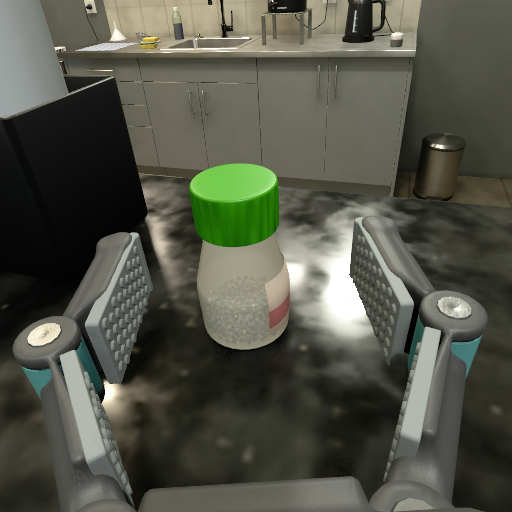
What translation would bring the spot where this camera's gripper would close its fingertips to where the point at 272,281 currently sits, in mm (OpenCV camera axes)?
(10, 8, 50)

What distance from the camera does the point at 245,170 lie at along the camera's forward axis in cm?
18.1

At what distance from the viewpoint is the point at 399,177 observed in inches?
114.44

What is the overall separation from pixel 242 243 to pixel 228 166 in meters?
0.040

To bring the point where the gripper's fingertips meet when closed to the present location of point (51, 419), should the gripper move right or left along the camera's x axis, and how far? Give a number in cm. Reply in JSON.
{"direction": "left", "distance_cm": 4.2}

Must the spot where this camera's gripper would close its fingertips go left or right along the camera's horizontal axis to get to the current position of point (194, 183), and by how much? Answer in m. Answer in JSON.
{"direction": "left", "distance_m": 0.024}

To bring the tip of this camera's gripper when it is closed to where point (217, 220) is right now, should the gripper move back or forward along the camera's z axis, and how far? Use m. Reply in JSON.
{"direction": "forward", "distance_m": 0.029}

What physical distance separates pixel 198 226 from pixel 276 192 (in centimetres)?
3.7

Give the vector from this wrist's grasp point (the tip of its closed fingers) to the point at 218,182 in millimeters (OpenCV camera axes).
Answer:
(-14, -35, 36)

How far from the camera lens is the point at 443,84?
101.75 inches

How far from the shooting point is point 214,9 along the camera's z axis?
275.2 cm

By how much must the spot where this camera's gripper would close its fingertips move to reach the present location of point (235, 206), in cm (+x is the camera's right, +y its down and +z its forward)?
(-0.6, -2.4, 2.3)

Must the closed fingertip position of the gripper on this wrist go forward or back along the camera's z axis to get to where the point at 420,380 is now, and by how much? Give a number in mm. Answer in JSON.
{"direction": "back", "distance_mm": 55}

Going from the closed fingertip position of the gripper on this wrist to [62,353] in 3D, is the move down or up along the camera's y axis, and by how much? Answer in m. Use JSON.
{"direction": "down", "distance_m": 0.019}

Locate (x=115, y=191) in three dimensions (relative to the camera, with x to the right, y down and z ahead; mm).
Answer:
(-97, -45, 280)

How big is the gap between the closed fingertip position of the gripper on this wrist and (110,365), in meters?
0.053

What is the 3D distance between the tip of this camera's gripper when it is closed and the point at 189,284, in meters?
0.121

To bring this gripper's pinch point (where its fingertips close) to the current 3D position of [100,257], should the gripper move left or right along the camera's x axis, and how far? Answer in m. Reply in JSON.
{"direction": "left", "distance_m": 0.046}

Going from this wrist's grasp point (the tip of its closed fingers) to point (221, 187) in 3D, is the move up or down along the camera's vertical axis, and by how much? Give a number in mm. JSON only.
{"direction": "up", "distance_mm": 33}

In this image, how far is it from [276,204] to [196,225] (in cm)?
3.7
